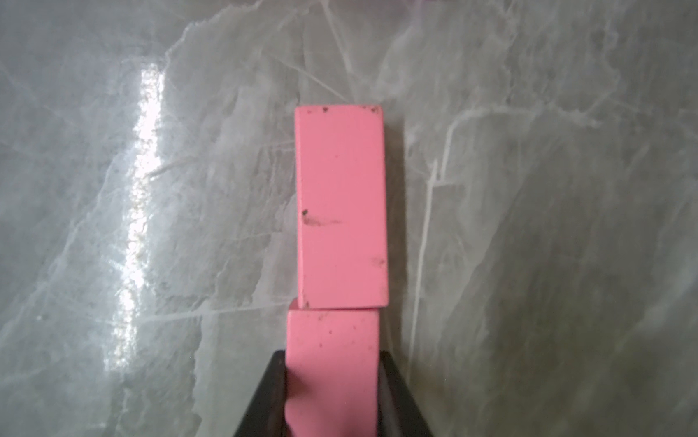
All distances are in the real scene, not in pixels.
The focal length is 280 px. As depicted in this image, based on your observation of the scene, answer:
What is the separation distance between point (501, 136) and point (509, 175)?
0.047ft

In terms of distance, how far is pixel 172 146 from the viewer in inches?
3.78

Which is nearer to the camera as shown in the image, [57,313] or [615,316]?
[57,313]

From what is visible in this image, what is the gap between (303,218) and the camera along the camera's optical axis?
0.085m

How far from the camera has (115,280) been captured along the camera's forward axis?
0.093 meters

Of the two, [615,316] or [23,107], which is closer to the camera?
[23,107]

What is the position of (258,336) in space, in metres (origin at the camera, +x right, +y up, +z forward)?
(-0.033, -0.039, 0.098)

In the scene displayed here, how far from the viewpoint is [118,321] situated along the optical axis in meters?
0.093

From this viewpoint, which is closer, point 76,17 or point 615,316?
point 76,17

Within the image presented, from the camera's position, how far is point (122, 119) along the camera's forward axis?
94mm

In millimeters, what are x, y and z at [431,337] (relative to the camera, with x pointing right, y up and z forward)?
(30, -41, 105)

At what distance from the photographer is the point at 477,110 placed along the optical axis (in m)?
0.108

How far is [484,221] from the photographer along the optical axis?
0.354ft

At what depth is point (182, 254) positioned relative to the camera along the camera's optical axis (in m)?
0.096

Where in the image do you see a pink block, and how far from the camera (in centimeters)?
[333, 348], 8.6 centimeters

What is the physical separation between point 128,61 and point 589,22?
0.177 meters

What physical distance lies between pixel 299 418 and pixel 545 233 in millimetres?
106

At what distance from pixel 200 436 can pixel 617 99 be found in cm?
19.5
